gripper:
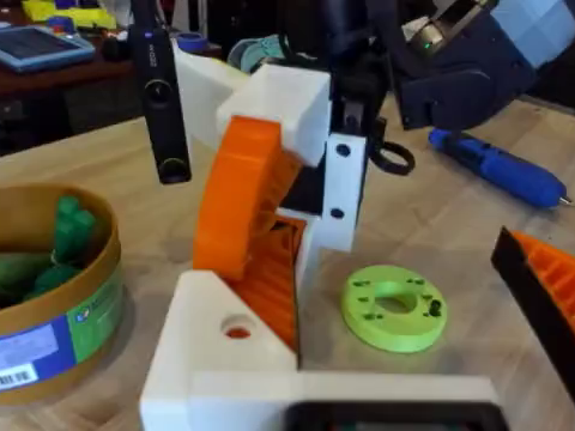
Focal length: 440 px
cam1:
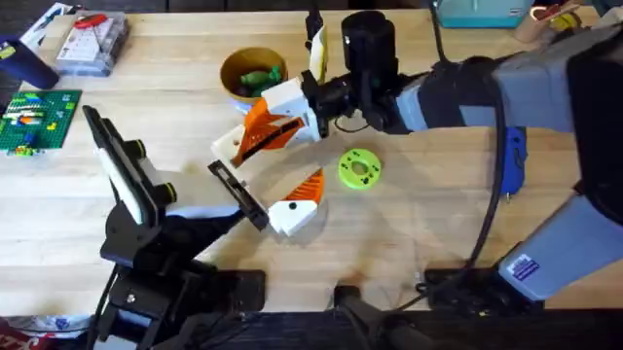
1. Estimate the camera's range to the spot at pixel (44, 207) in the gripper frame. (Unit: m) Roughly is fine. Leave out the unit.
0.34
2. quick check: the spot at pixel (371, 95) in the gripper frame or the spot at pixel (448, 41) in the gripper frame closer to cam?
spot at pixel (371, 95) in the gripper frame
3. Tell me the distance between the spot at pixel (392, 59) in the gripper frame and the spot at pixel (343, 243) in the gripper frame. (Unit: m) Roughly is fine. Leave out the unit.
0.11
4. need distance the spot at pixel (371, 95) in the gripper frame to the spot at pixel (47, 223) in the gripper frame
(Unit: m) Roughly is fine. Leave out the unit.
0.27
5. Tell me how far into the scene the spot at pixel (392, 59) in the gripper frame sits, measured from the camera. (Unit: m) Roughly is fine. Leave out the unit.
0.25
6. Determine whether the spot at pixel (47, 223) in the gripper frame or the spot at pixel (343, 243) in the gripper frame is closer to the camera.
spot at pixel (343, 243) in the gripper frame
